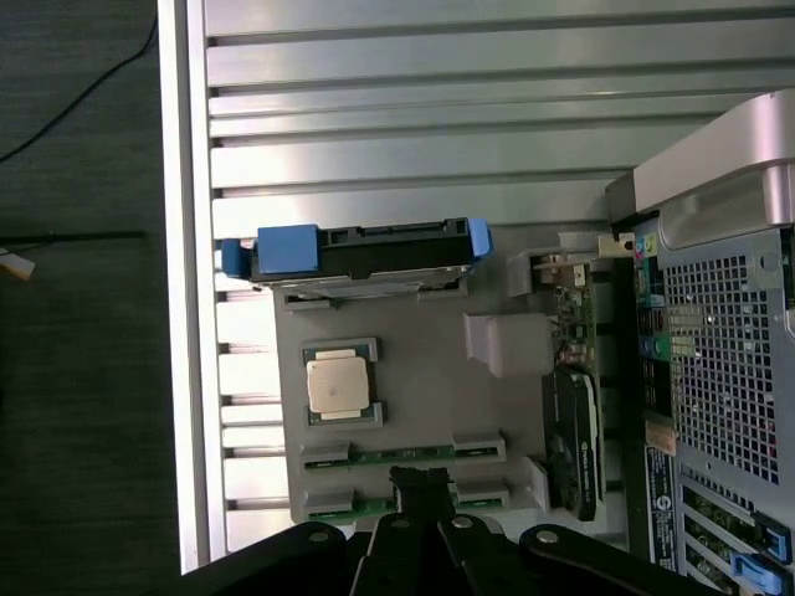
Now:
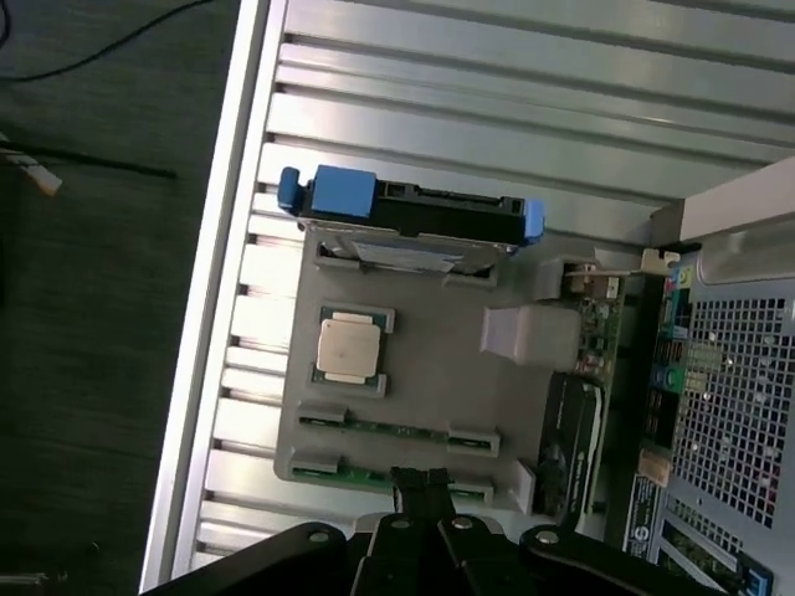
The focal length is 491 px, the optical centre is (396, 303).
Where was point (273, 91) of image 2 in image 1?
[211, 147]
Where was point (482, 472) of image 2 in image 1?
[494, 477]
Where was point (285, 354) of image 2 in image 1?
[278, 403]
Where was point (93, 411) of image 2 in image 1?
[115, 483]
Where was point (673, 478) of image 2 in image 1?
[681, 446]
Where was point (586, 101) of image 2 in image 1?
[519, 90]
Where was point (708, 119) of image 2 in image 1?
[641, 83]
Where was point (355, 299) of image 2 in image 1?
[334, 335]
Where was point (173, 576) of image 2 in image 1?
out of view
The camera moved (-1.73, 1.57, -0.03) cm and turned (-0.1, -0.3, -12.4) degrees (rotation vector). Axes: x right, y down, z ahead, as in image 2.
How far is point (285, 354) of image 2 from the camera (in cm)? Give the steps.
Match in image 1: (278, 403)
Lens distortion: small
With the camera's turn undone = (278, 403) rotated by (0.1, 0.3, 12.4) degrees = (262, 375)
Parallax in x = 262 − 285 = -23 px
Pixels from centre = 262 − 396 = -134 px
Depth = (focal length × move right − pixels from centre × move ahead) ÷ parallax = (491 × (-1.73) − (-134) × (-0.03)) ÷ (-23) = (-849.43 − 4.02) ÷ (-23) = -853.45 ÷ (-23) = 37.1 cm
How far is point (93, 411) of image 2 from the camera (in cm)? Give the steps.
Match in image 1: (115, 483)
Lens distortion: small
With the camera's turn undone = (115, 483) rotated by (0.1, 0.3, 12.4) degrees = (87, 417)
Parallax in x = 87 − 93 = -6 px, too small to triangulate
Depth ≈ 122.3 cm
